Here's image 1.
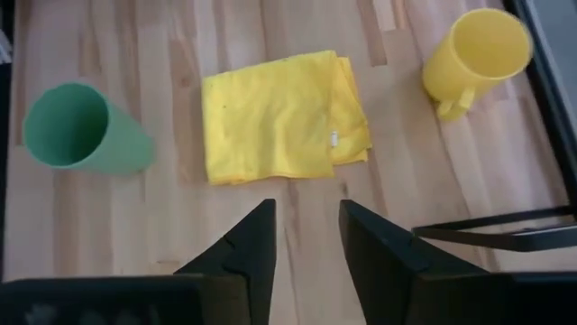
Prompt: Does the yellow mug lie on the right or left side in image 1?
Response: right

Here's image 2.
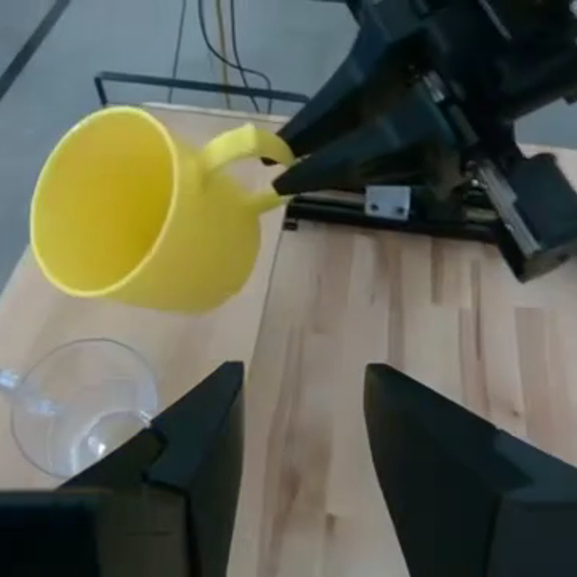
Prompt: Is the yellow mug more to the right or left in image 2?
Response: left

